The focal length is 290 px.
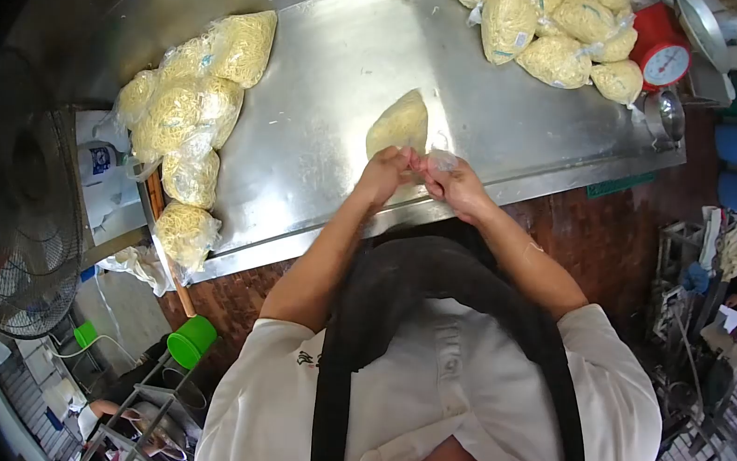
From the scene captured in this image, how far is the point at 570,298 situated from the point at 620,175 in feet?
1.621

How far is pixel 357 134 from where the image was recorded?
602mm

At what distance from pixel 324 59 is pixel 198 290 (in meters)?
1.551

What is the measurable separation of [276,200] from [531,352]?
0.616 meters

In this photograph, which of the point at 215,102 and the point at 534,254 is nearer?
the point at 534,254

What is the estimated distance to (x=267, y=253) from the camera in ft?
2.223

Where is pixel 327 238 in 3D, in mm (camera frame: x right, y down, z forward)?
(-60, 11, 415)

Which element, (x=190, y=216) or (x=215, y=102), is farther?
(x=190, y=216)

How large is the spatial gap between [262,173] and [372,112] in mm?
298

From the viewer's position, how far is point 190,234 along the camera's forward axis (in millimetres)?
594

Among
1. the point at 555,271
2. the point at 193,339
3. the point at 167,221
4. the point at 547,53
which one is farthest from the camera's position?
the point at 193,339

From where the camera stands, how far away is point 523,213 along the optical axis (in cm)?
142.3

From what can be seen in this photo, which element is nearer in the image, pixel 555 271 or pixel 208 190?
pixel 555 271

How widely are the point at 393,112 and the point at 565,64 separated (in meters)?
0.415

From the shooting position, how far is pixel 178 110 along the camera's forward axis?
0.489 m

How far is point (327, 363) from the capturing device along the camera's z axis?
0.735 feet

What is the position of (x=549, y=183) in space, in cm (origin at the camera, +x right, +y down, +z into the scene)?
(42.3, -11.5, 57.4)

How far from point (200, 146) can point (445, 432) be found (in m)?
0.659

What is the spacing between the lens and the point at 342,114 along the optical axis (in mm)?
596

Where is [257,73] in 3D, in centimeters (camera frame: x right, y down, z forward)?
(-26.5, -36.4, 56.3)

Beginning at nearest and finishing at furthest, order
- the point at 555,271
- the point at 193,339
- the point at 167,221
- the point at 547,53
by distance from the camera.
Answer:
the point at 555,271 → the point at 547,53 → the point at 167,221 → the point at 193,339

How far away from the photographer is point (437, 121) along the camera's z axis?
578 millimetres

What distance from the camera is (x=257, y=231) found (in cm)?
69.6
